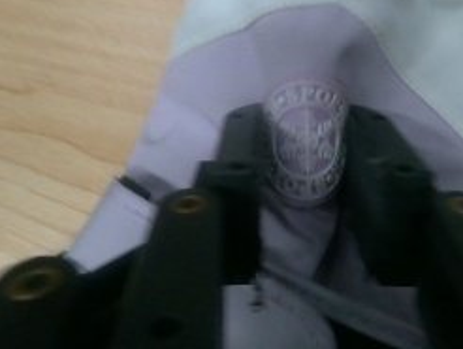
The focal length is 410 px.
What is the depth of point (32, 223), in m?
0.150
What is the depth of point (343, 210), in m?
0.095
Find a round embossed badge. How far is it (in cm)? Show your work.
Position in the image: (305, 108)
Edges: (305, 82), (305, 204)
Size in pixels = 204 - 82 = 122 px
Real size ≈ 2.9 cm
Distance from the camera = focal length × real size / size in pixels = 410 × 2.9 / 122 = 9.7 cm
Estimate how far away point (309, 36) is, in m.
0.121
